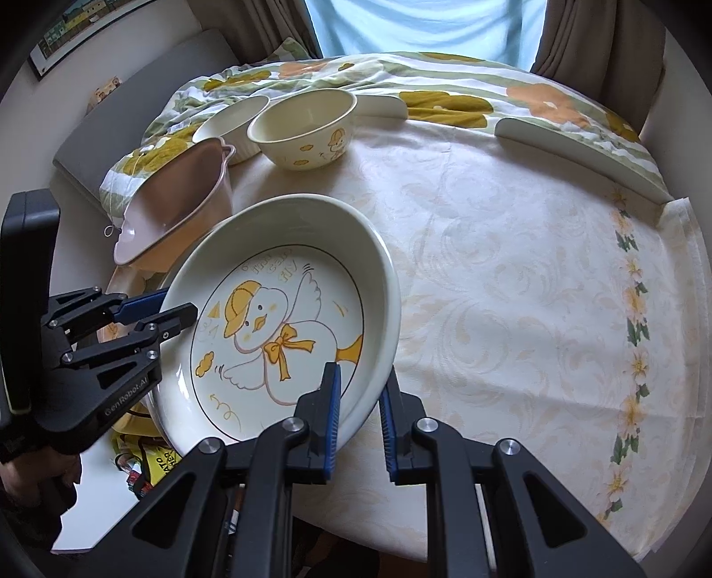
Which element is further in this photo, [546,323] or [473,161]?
[473,161]

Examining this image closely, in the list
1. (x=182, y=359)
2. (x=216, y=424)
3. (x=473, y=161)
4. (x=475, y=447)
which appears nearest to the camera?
(x=475, y=447)

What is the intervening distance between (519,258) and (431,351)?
104 mm

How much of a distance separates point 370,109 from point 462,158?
132 millimetres

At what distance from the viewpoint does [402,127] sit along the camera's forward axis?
26.2cm

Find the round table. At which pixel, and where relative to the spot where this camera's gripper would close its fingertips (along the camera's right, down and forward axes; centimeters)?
(512, 275), offset (11.5, -5.7, 5.2)

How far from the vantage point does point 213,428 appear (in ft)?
0.428

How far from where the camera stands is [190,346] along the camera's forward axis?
0.523 feet

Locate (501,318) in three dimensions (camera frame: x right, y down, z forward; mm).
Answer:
(100, 11, 171)

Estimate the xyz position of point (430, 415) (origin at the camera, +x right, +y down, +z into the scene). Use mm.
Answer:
(45, 70, 155)

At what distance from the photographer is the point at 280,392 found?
0.138 meters

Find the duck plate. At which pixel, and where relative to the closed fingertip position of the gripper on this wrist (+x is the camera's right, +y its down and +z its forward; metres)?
(277, 328), offset (-0.048, -0.022, 0.024)

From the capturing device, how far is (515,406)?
146 millimetres

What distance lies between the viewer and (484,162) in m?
0.229

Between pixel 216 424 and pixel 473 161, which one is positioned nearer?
pixel 216 424

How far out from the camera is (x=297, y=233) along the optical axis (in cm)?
16.6

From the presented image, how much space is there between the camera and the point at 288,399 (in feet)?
0.442

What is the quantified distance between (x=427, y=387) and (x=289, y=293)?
10.2cm

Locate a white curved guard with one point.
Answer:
(578, 152)

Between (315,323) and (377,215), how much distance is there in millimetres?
119
